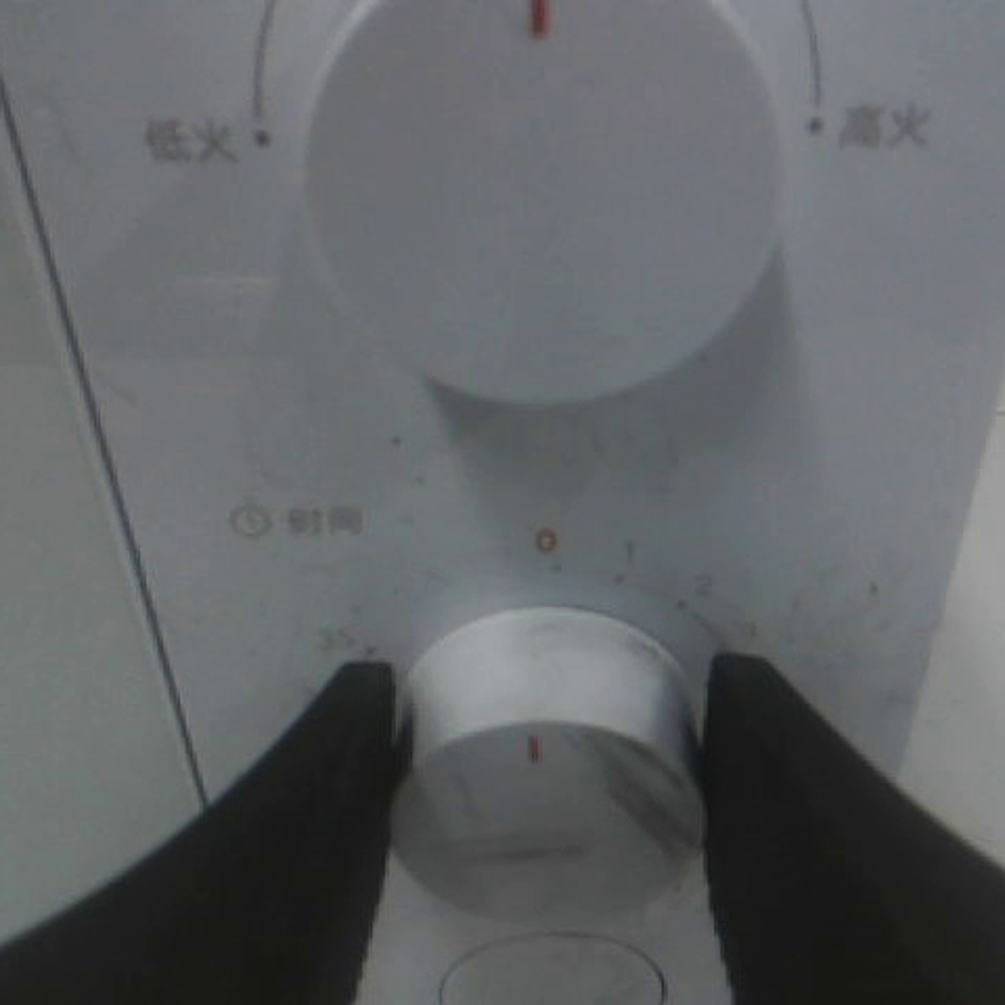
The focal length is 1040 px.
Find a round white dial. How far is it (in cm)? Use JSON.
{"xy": [539, 197], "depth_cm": 7.9}
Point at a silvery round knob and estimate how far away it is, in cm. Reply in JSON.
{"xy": [539, 767], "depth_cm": 11.3}
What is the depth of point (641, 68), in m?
0.07
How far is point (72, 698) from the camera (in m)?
0.13
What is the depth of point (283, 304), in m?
0.10
